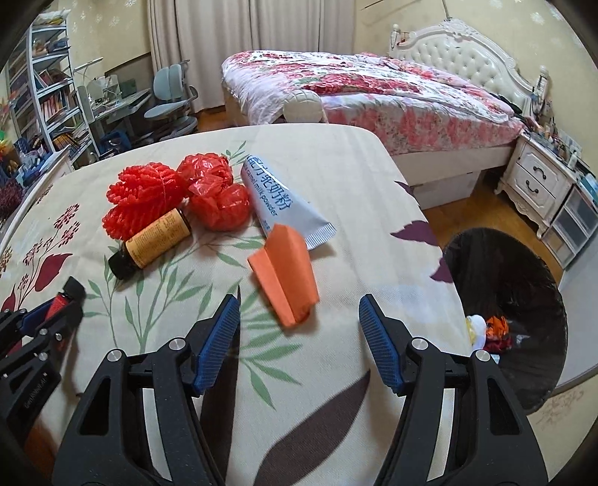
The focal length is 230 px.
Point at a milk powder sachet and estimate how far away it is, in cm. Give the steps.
Location: (280, 203)
Edges: (262, 227), (293, 193)
Apparent span = √((293 − 262)² + (227 − 193)²) = 46 px
Real span ≈ 3.3 cm
Distance = focal length × real span / apparent span = 230 × 3.3 / 46 = 16.5 cm
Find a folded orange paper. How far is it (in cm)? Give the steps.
Location: (286, 273)
Edges: (261, 288), (310, 262)
Apparent span = √((310 − 261)² + (288 − 262)²) = 55 px
Real span ≈ 3.2 cm
Distance = focal length × real span / apparent span = 230 × 3.2 / 55 = 13.4 cm
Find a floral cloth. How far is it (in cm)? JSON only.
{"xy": [336, 179], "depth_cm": 21.5}
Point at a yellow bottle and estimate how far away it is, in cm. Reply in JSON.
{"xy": [153, 241], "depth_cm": 14.0}
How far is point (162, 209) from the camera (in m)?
0.162
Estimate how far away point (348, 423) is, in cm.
8.7
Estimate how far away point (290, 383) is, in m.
0.102
